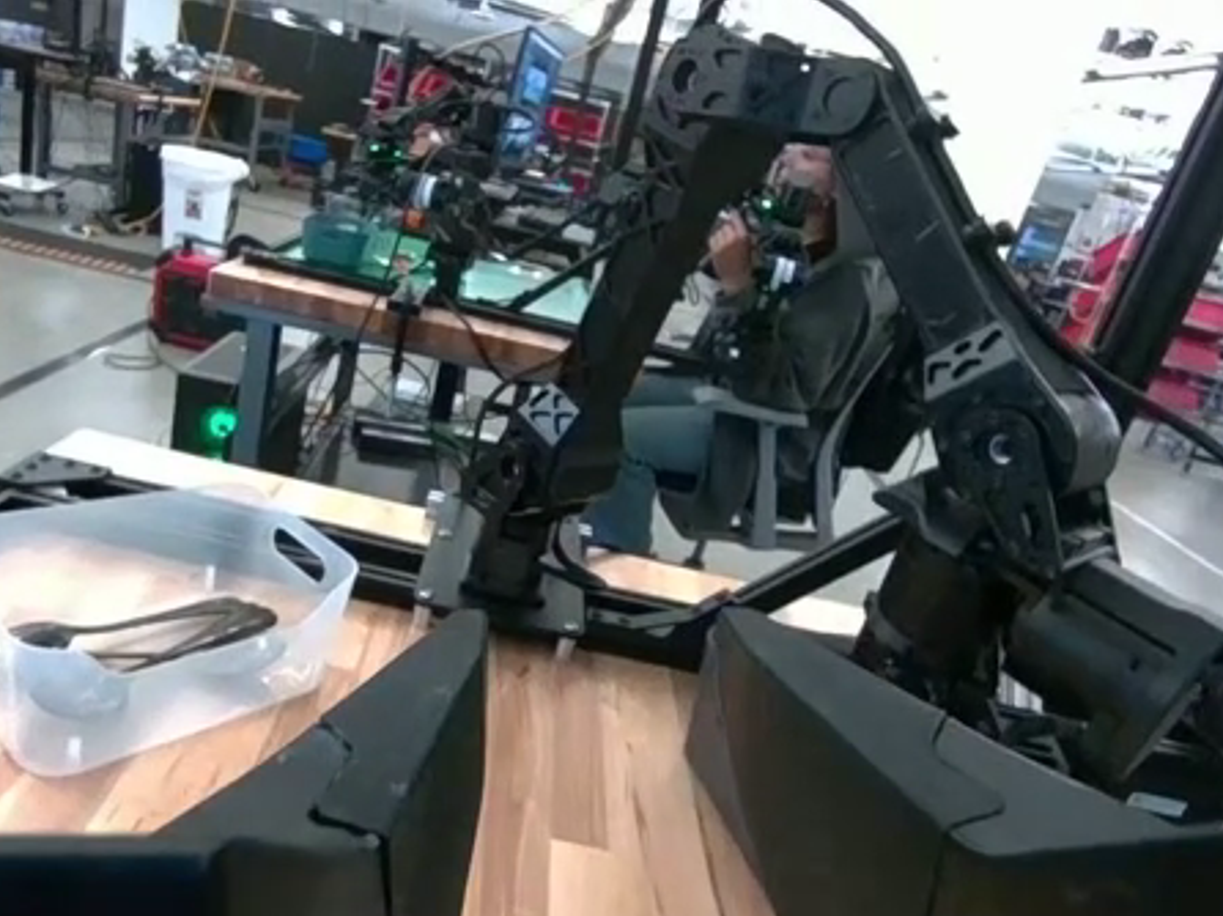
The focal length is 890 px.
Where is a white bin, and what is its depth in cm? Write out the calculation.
Position in the image: (204, 174)
Endpoints: (165, 197), (234, 197)
Size in the image = 234 - 165 = 69 px
Physical size: about 35.3 cm
Distance from the camera = focal length * physical size / size in the image = 890 * 35.3 / 69 = 455.3 cm
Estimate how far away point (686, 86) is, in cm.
48.3
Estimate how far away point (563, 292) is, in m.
1.898
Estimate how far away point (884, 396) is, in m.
1.954
